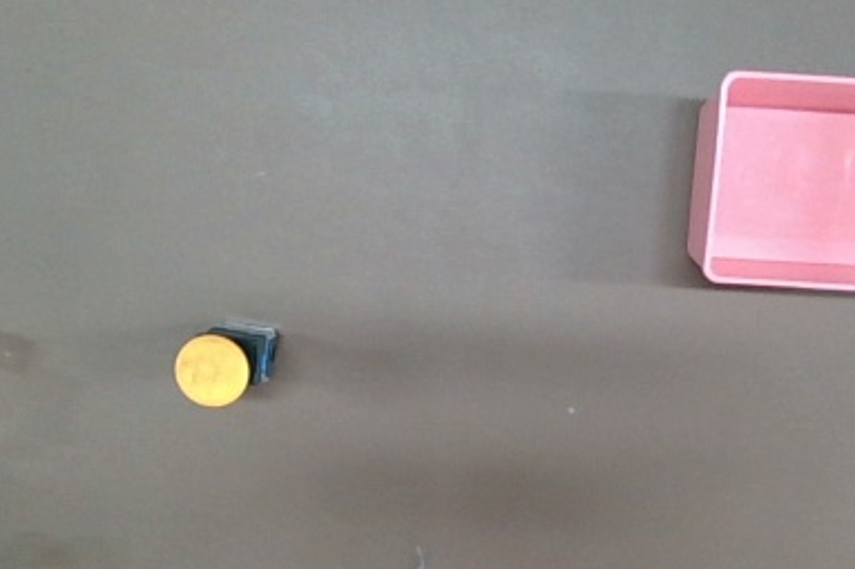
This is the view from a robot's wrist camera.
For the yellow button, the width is 0.039 m.
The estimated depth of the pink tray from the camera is 0.518 m.
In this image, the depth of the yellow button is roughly 0.456 m.
